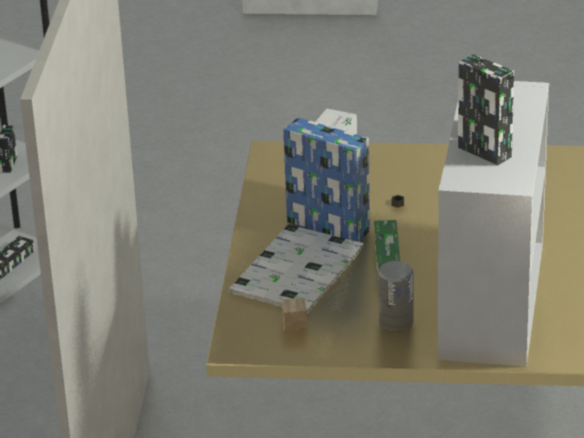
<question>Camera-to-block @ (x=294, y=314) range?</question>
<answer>~3.97 m</answer>
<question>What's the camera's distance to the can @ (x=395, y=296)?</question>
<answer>~3.92 m</answer>
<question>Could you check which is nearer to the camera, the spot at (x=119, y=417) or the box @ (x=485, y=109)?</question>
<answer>the box @ (x=485, y=109)</answer>
